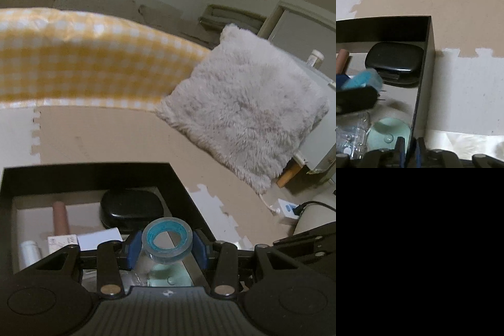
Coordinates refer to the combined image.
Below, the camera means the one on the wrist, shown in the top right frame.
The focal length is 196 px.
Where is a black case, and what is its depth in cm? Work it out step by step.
Location: (394, 63)
Edge pixels: (391, 85), (396, 42)
Size in the image = sqrt((396 - 391)**2 + (85 - 42)**2) = 43 px
Physical size ~ 5.5 cm
Depth = focal length * physical size / size in the image = 196 * 5.5 / 43 = 25.1 cm
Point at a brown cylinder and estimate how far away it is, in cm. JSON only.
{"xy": [339, 65], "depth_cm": 27.0}
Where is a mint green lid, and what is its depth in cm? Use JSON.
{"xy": [388, 134], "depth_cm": 20.2}
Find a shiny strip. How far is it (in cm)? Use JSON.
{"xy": [476, 145], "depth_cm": 20.3}
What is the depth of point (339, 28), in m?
0.252
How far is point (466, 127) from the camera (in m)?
0.216
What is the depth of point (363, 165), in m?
0.077
